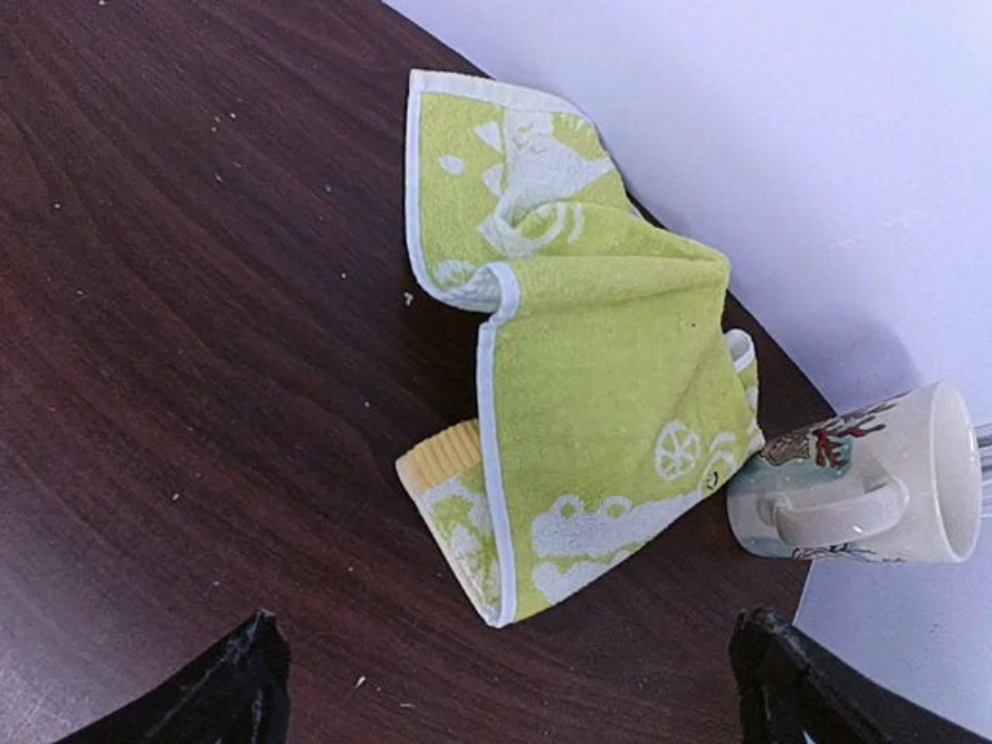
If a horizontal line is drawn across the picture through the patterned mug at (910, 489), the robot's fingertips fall below it.
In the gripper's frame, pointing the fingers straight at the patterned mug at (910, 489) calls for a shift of 17.6 cm right and 3.3 cm down.
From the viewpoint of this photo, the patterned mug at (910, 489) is 17.8 cm away.
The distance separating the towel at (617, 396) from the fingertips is 14.5 cm.
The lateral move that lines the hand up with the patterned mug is 17.6 cm right.
